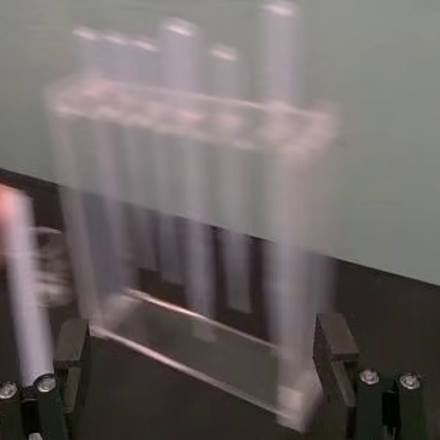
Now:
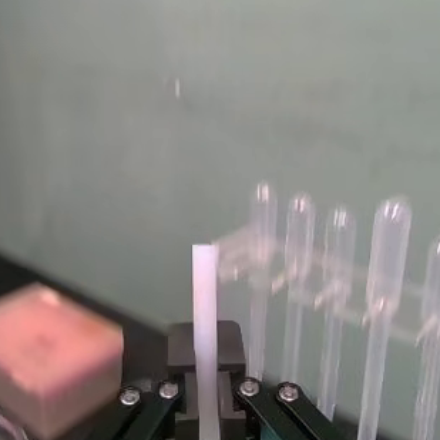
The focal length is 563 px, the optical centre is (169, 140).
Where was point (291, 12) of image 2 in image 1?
out of view
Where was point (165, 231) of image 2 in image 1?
hidden
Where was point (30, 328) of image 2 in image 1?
out of view
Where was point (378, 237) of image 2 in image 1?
[172, 55]
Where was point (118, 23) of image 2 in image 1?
out of view
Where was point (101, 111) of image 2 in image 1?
out of view
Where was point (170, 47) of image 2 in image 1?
out of view
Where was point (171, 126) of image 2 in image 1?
out of view
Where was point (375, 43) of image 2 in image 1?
out of view
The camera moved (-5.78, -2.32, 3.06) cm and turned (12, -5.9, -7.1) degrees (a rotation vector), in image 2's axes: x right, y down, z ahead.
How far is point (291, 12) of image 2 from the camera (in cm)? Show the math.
Match in image 1: out of view, so can't triangulate
Depth ≈ 69.7 cm
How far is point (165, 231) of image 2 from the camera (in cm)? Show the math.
Match in image 1: hidden, so can't triangulate
Depth ≈ 90.2 cm
